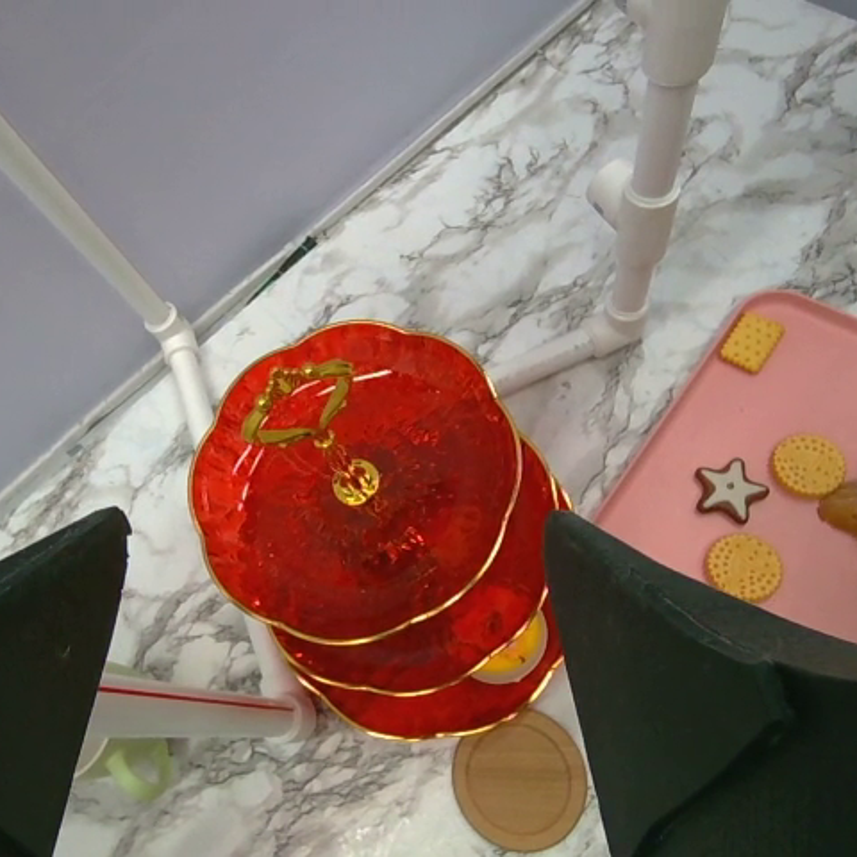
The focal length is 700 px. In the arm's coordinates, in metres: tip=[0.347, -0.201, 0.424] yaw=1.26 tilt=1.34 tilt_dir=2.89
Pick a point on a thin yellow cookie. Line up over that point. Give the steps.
Thin yellow cookie: at (741, 563)
Going straight down, the gripper lands at: (484, 702)
Error right in the picture ~ 0.186 m
Error up in the picture ~ 0.087 m
Picture right, in the arm's axes = (cos(yaw), sin(yaw)) = (cos(1.26), sin(1.26)) = (0.306, 0.952)
Picture up, in the arm's axes = (-sin(yaw), cos(yaw)) = (-0.952, 0.306)
Move = error right * picture right + error up * picture up = 0.186 * (0.306, 0.952) + 0.087 * (-0.952, 0.306) = (-0.026, 0.204) m
Goal = tip + move = (0.347, -0.201) + (-0.026, 0.204) = (0.321, 0.003) m
Length of the move = sqrt((-0.026)**2 + 0.204**2) = 0.206 m
Already lined up (within 0.02 m)? 0.206 >= 0.02, so no
